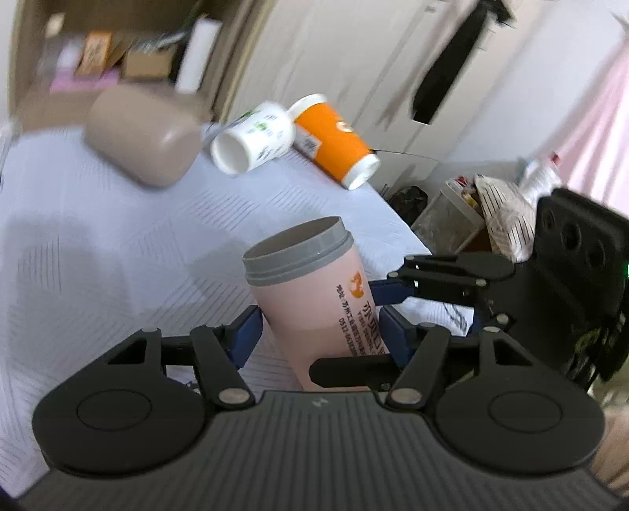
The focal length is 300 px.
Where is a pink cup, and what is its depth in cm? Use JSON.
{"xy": [306, 277], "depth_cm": 13.3}
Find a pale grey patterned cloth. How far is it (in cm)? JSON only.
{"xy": [101, 256], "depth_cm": 17.1}
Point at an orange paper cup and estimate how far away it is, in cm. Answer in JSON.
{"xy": [324, 137], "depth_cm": 37.5}
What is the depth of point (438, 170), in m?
1.388
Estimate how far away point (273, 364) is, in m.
0.184
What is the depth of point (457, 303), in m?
0.178
